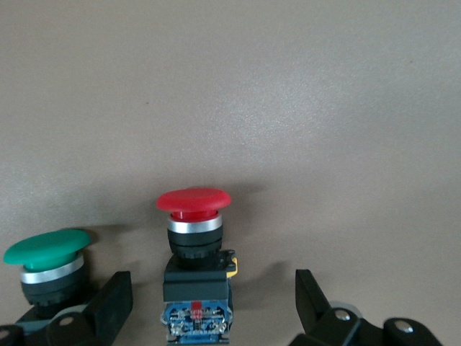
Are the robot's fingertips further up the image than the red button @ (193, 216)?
no
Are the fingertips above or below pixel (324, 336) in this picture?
above
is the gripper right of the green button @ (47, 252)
yes
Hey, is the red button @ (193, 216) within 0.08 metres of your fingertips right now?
yes
